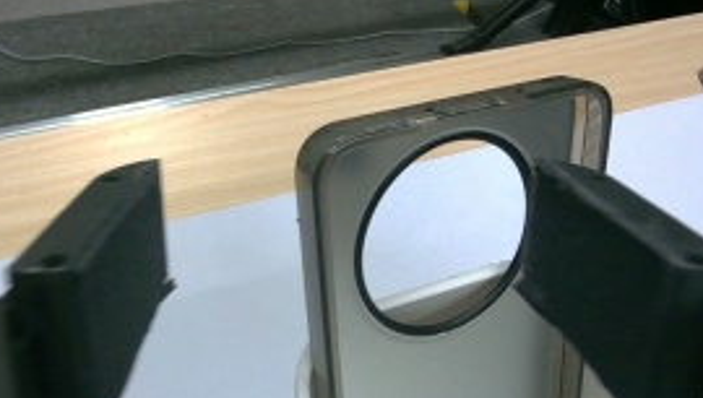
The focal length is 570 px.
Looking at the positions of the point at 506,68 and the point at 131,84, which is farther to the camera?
the point at 131,84

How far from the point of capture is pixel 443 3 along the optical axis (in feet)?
5.380

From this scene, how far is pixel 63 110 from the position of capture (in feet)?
3.912

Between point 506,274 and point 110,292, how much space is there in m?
0.112

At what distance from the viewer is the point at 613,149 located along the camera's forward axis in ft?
1.141

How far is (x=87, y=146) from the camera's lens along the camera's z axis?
0.312 meters

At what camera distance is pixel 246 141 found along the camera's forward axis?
333 mm

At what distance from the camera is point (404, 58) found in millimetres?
1458

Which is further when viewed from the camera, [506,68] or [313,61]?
[313,61]

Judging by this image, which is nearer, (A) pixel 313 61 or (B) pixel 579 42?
(B) pixel 579 42

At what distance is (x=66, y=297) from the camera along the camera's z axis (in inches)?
2.51

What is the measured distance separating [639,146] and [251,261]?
0.245 m

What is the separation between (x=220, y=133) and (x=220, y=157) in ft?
0.063

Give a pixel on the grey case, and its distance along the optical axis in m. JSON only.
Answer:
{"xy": [454, 284], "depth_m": 0.156}

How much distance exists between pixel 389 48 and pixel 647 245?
1.455 metres

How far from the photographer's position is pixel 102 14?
4.562ft

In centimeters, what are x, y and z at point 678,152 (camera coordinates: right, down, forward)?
(19.6, -2.9, 35.7)

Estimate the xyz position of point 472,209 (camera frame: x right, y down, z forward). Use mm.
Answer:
(62, 5, 300)
